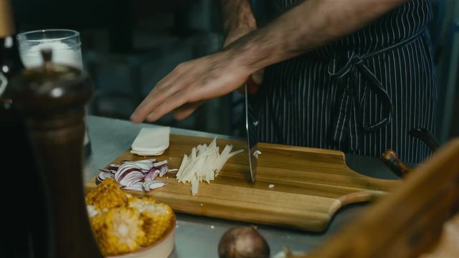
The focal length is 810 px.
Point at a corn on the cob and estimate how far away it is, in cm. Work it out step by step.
Pixel: (117, 231)
Edges: (94, 232), (142, 229)
Size in pixels = sqrt((142 - 94)^2 + (232 - 229)^2) = 48 px
Actual size: about 5.4 cm
Depth = focal length * actual size / size in pixels = 810 * 5.4 / 48 = 91.1 cm
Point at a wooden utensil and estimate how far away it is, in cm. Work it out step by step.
Pixel: (273, 188)
Edges: (88, 182), (396, 186)
Size in pixels = sqrt((396 - 88)^2 + (186 - 182)^2) = 308 px
Actual size: about 43.0 cm
Depth = focal length * actual size / size in pixels = 810 * 43.0 / 308 = 113.1 cm
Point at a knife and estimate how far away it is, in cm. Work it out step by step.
Pixel: (251, 135)
Edges: (246, 83), (254, 182)
Size in pixels = sqrt((254 - 246)^2 + (182 - 83)^2) = 99 px
Actual size: about 14.1 cm
Depth = focal length * actual size / size in pixels = 810 * 14.1 / 99 = 115.4 cm
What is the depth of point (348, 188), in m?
1.131
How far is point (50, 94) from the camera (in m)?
0.763
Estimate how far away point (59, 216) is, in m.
0.812
